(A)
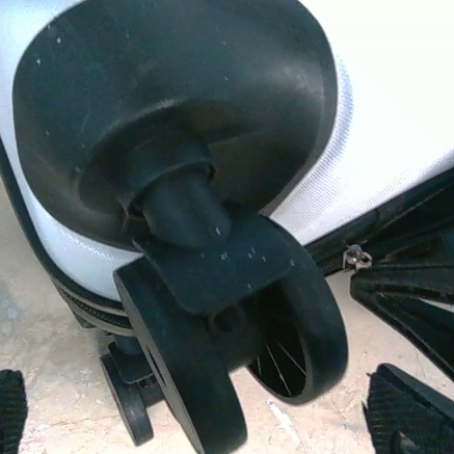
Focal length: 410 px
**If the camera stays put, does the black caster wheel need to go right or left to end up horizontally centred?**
right

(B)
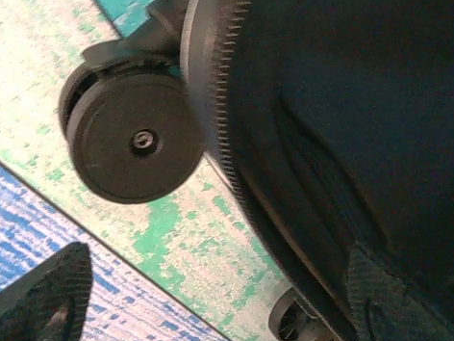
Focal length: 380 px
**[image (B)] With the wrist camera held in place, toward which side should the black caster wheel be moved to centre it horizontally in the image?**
right

